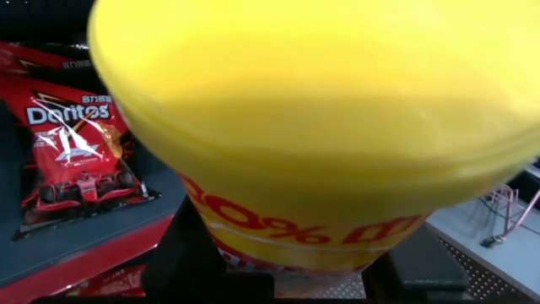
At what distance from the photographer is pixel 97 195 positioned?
41.8 centimetres

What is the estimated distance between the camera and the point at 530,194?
1.820 m

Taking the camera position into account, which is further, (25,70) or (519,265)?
(519,265)

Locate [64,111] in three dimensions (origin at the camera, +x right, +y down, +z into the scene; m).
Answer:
(-0.286, -0.057, 0.395)

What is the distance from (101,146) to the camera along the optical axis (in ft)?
1.349

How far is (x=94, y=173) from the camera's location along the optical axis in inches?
16.11

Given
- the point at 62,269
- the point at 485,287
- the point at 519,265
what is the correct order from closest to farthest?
the point at 62,269 → the point at 485,287 → the point at 519,265

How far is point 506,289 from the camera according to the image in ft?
1.722

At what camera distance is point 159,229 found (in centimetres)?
45.8

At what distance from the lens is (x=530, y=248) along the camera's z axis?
168.4 cm

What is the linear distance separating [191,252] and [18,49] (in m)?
0.521

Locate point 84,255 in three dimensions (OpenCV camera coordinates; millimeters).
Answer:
(-261, 149, 401)

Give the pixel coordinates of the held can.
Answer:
(320, 126)

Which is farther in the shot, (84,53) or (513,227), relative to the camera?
(513,227)

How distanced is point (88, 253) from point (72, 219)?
0.062 meters

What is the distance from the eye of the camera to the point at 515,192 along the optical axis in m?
1.894

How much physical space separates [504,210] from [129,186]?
2.405 m

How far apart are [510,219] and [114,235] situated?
2335 millimetres
